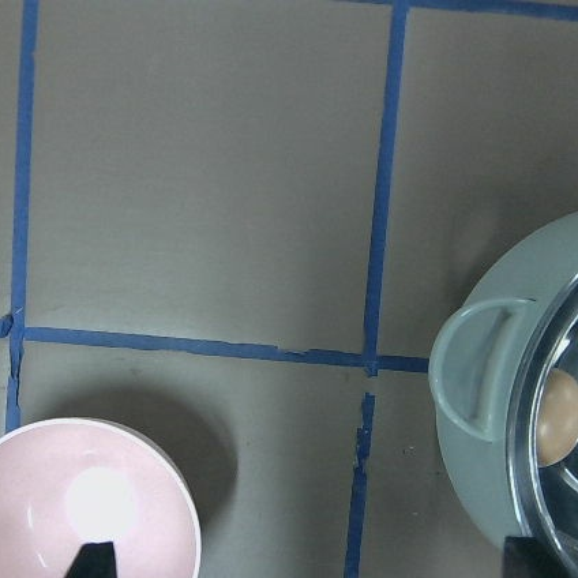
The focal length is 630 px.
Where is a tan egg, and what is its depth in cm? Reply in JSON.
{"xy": [559, 419], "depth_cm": 35.0}
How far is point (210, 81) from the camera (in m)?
0.415
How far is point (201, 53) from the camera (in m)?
0.414
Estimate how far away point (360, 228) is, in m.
0.422
